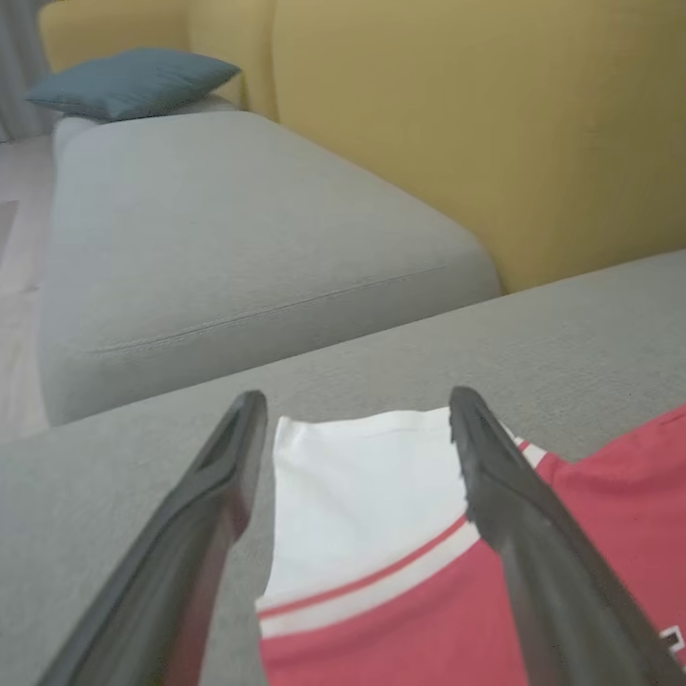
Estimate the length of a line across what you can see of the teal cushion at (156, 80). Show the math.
True size ≈ 64.9 cm
Edge pixels: (26, 98), (239, 70)
Apparent size = √((239 - 26)² + (98 - 70)²) = 215 px
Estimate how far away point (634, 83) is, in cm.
47.6
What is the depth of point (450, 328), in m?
0.393
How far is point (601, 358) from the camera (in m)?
0.335
